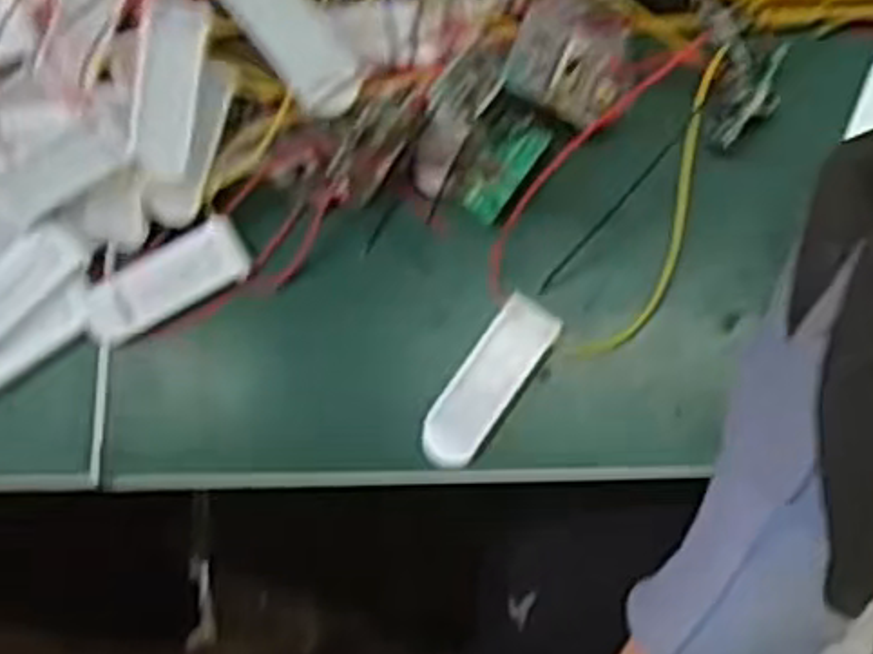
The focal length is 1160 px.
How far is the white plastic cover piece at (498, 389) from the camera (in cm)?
38.4
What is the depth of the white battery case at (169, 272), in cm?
40.4
